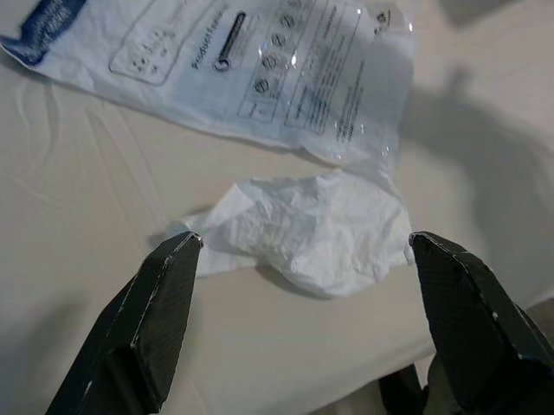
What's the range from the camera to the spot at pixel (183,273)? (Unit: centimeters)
9.6 centimeters
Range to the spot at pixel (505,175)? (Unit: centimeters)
28.6 centimeters
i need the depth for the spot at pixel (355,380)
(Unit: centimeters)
23.0 centimeters
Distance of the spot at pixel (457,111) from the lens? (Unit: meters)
0.305 meters
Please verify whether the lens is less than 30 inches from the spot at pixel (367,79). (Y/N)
Y
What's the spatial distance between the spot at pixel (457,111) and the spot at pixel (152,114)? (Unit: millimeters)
254 millimeters
